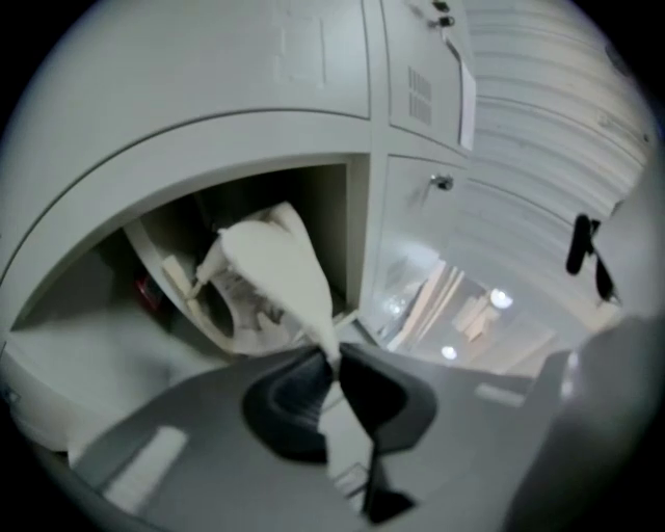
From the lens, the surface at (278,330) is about 0.201 meters away.
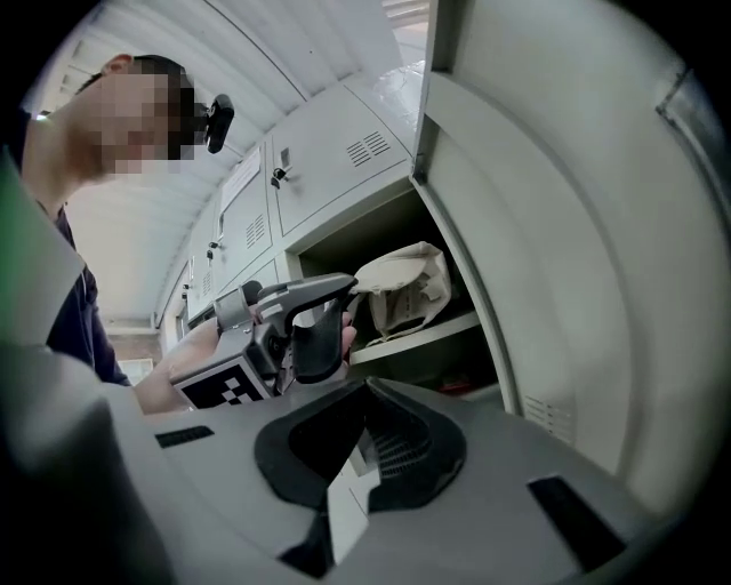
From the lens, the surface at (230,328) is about 0.112 meters away.
